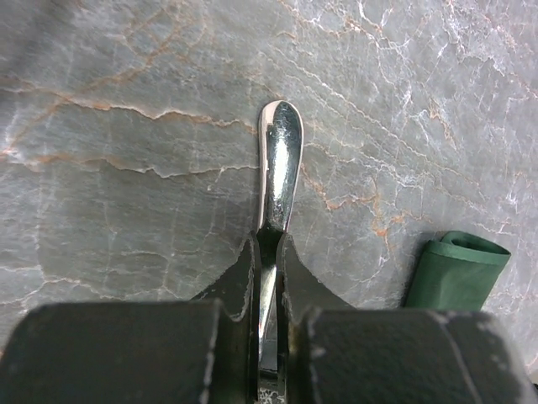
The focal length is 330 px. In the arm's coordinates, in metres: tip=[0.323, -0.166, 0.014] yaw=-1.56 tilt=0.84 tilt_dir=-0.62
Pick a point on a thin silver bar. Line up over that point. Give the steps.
Thin silver bar: at (281, 124)
Going straight down, the gripper lands at: (264, 241)
Offset right in the image ~ 0.010 m
Offset up in the image ~ 0.053 m
Image right, in the arm's axes = (cos(yaw), sin(yaw)) = (cos(-1.56), sin(-1.56)) = (0.011, -1.000)
Image up, in the arm's axes = (-sin(yaw), cos(yaw)) = (1.000, 0.011)
Move = offset right * image right + offset up * image up = 0.010 * (0.011, -1.000) + 0.053 * (1.000, 0.011) = (0.053, -0.009) m
New position = tip + move = (0.323, -0.166) + (0.053, -0.009) = (0.376, -0.175) m
Length of the move = sqrt(0.053**2 + (-0.009)**2) = 0.054 m
Lined up to begin with (within 0.02 m)? 0.054 >= 0.02, so no
